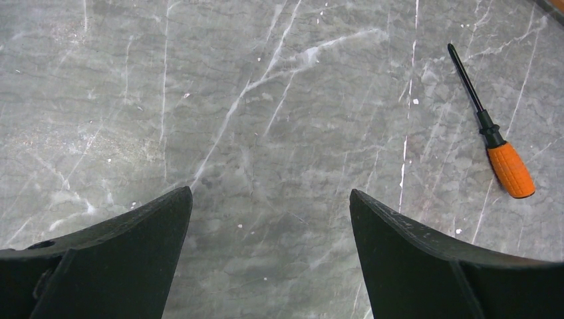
Input: Determine if the end effector, advanced 9 inches along its pointing direction, would still be short of the screwdriver at (510, 169).
Output: no
Input: Relative to the gripper, how far over to the left or right is the screwdriver at (510, 169)? In inches, please.
Output: right: 10.0 inches
